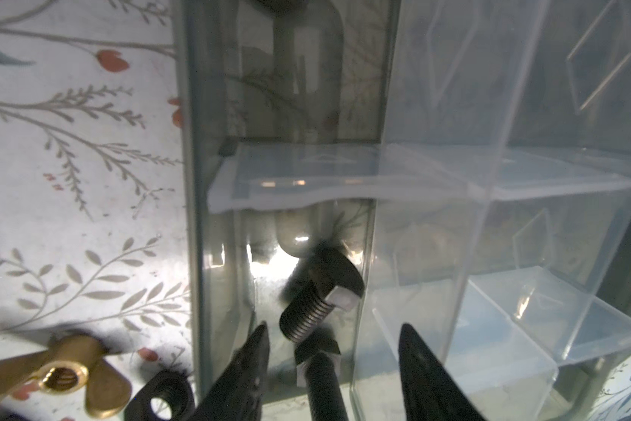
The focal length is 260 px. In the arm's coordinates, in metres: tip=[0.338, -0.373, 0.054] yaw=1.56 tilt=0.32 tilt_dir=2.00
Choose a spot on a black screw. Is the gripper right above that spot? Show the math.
Black screw: pixel (334, 289)
Where the gripper would land: (319, 307)
Gap right in the image ≈ 0.004 m
Gap up in the image ≈ 0.013 m
Image right, in the arm's axes = (cos(yaw), sin(yaw)) = (cos(1.56), sin(1.56)) = (0.011, 1.000)
Image up, in the arm's axes = (-sin(yaw), cos(yaw)) = (-1.000, 0.011)
Move = gap right × image right + gap up × image up = 0.004 × (0.011, 1.000) + 0.013 × (-1.000, 0.011) = (-0.013, 0.004) m
Goal = tip + move = (0.338, -0.373) + (-0.013, 0.004) = (0.325, -0.369) m
Length of the move = √((-0.013)² + 0.004²) = 0.014 m
Lined up (within 0.02 m)? 0.014 < 0.02, so yes
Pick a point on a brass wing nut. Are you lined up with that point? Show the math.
Brass wing nut: pixel (64, 368)
Where the gripper would land: (319, 307)
Gap right in the image ≈ -0.102 m
Gap up in the image ≈ -0.016 m
Image right, in the arm's axes = (cos(yaw), sin(yaw)) = (cos(1.56), sin(1.56)) = (0.011, 1.000)
Image up, in the arm's axes = (-sin(yaw), cos(yaw)) = (-1.000, 0.011)
Move = gap right × image right + gap up × image up = -0.102 × (0.011, 1.000) + (-0.016) × (-1.000, 0.011) = (0.015, -0.102) m
Goal = tip + move = (0.338, -0.373) + (0.015, -0.102) = (0.353, -0.475) m
Length of the move = √(0.015² + (-0.102)²) = 0.103 m
Lined up (within 0.02 m)? 0.103 ≥ 0.02, so no
